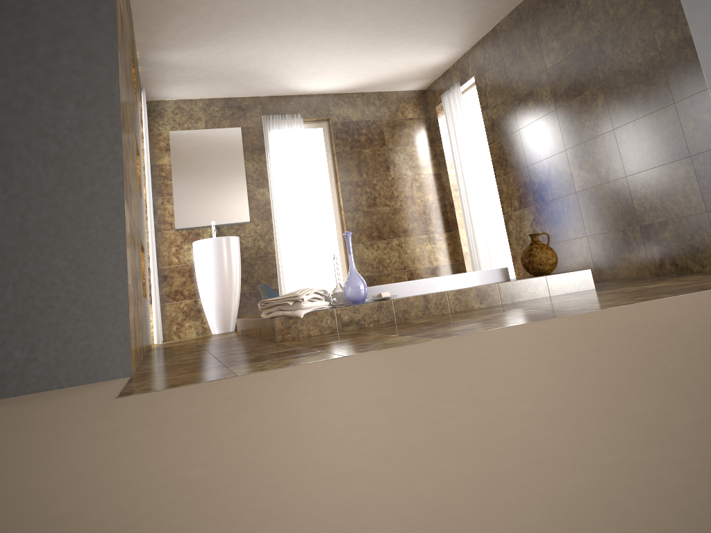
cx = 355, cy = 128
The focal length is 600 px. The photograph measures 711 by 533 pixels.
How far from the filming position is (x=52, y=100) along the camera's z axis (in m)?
2.55

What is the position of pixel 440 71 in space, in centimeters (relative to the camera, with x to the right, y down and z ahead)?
(99, -66, 695)

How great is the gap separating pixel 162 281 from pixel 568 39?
4.45 metres

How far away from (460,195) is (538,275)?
2818mm

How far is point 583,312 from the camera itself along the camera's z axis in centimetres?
217

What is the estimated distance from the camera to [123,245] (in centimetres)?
247

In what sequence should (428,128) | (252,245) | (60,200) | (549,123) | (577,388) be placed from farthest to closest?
(428,128)
(252,245)
(549,123)
(60,200)
(577,388)

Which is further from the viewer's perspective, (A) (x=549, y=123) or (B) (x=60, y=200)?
(A) (x=549, y=123)

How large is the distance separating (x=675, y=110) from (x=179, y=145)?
4727mm

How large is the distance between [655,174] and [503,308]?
1704mm

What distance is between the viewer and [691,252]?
383 centimetres

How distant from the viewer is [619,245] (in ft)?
14.6

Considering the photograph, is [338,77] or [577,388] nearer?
[577,388]

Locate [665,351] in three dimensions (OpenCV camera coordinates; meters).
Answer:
(0.58, 0.42, 1.12)

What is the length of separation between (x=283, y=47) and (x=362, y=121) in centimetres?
180

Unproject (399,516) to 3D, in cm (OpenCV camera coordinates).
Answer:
(4, 33, 51)

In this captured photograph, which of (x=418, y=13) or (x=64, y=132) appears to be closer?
(x=64, y=132)

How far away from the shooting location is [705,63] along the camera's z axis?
3704mm

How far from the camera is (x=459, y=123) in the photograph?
6.62 meters

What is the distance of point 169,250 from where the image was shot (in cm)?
612

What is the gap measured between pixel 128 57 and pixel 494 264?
414 cm

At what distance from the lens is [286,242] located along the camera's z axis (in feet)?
21.1

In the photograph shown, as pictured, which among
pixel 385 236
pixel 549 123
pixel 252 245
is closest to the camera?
pixel 549 123
